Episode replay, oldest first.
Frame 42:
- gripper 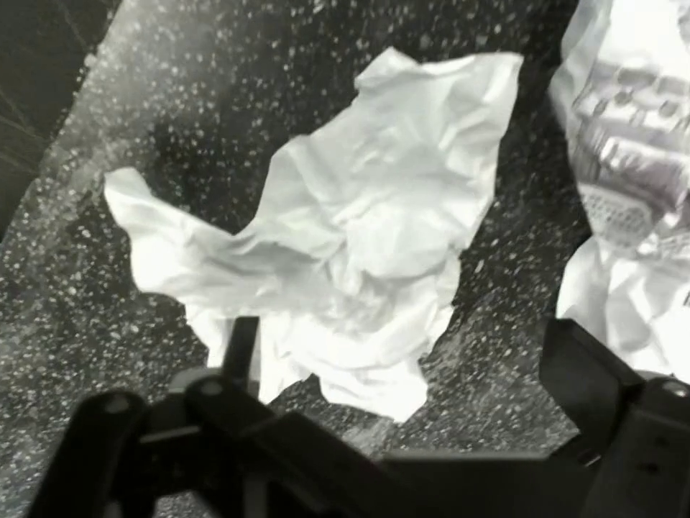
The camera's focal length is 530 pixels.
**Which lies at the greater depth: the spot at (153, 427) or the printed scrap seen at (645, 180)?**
The printed scrap seen at (645, 180).

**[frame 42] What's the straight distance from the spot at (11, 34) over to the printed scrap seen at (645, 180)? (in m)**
1.072 m.

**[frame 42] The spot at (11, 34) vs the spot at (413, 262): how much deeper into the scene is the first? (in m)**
0.714 m.

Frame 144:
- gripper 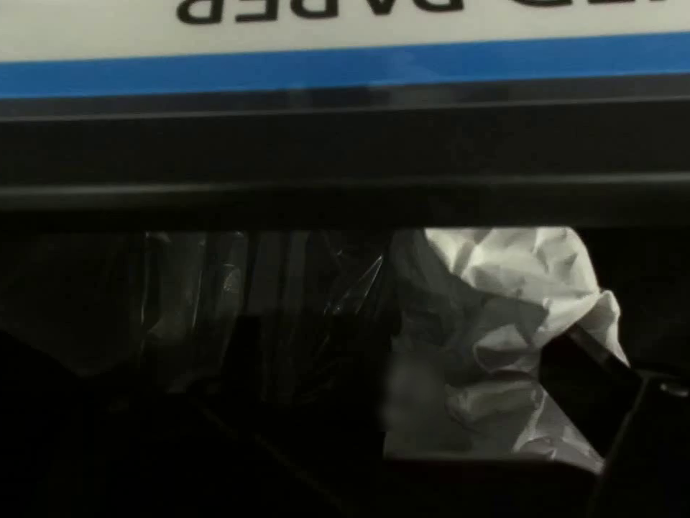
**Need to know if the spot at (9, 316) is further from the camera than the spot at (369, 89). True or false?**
True.

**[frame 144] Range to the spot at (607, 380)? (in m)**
0.133 m.

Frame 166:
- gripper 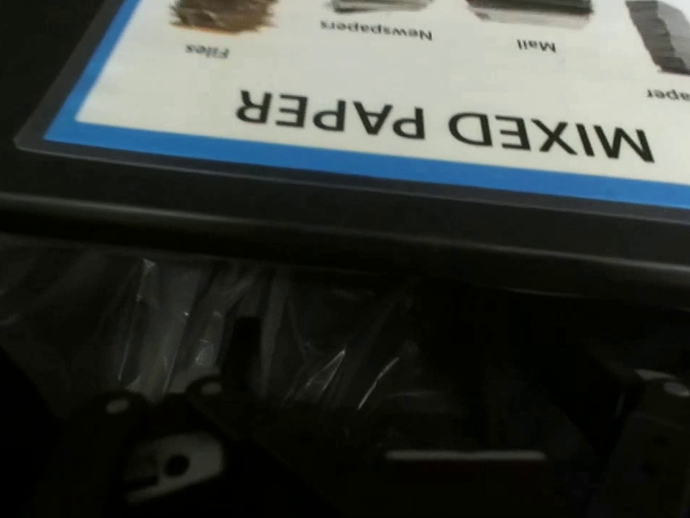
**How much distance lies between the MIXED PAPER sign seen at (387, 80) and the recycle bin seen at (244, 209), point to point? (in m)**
0.091 m.

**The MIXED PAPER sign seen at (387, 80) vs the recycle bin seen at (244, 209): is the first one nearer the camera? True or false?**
False.

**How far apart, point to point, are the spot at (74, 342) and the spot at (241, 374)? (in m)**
0.242 m.

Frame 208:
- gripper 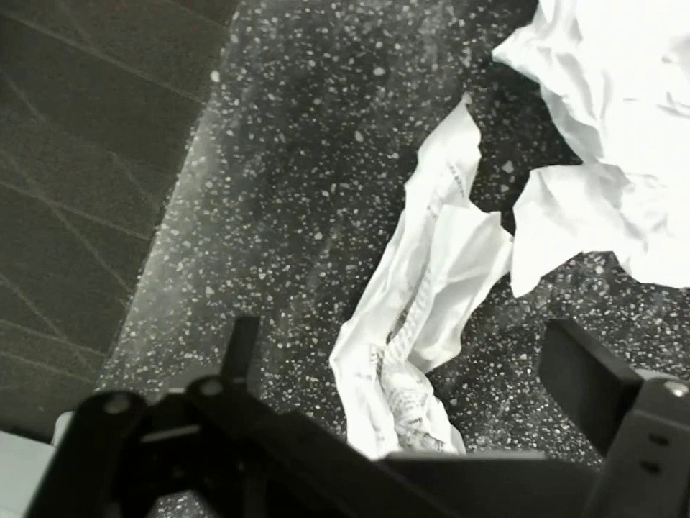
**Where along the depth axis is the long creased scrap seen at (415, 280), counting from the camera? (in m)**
0.252 m.

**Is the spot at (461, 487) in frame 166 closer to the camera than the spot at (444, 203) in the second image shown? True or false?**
True.

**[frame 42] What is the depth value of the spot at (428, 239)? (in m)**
0.187 m.

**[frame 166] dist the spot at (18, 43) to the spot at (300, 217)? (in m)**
0.149 m.

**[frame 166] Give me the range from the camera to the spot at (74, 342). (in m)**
0.316 m.

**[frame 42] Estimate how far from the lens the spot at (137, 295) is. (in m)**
0.214 m.

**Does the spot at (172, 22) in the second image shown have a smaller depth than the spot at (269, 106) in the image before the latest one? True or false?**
True.

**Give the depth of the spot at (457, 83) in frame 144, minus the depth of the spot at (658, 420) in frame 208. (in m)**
0.023 m.

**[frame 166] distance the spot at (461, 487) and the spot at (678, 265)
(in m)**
0.133 m.

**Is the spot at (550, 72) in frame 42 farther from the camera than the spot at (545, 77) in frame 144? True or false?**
True.

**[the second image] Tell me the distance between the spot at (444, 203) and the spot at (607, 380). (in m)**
0.060 m.

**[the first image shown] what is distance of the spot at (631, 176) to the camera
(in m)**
0.177 m.

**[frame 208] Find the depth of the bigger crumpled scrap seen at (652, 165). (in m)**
0.206 m.

